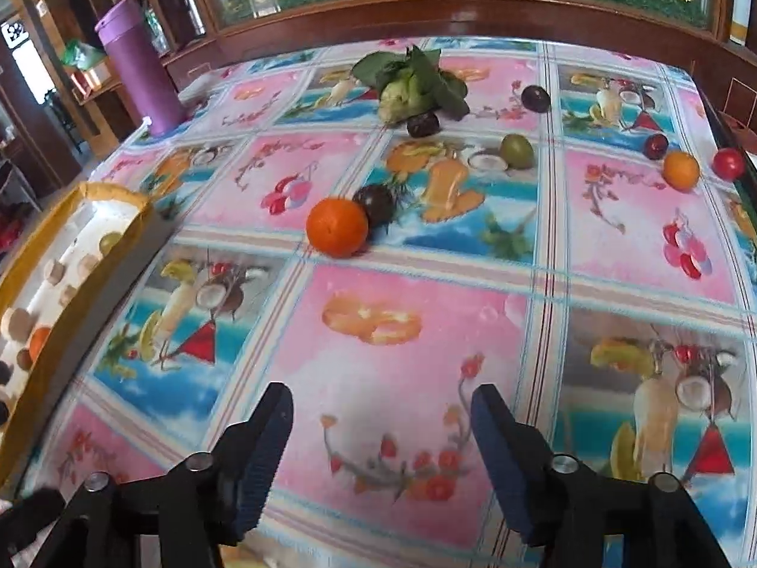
Given a 5 cm finger opening, is the orange @ (335,222) too wide?

No

Which way should someone move the green fruit @ (516,151) so it appears centred left-to-right in the photo, with the camera unchanged?

left

The green fruit @ (516,151): which way does the dark fruit @ (375,197) have to move to get there, right or left?

right

The orange @ (335,222) is the target. Which way does the green fruit @ (516,151) have to move in the image to reach it, right or left?

left

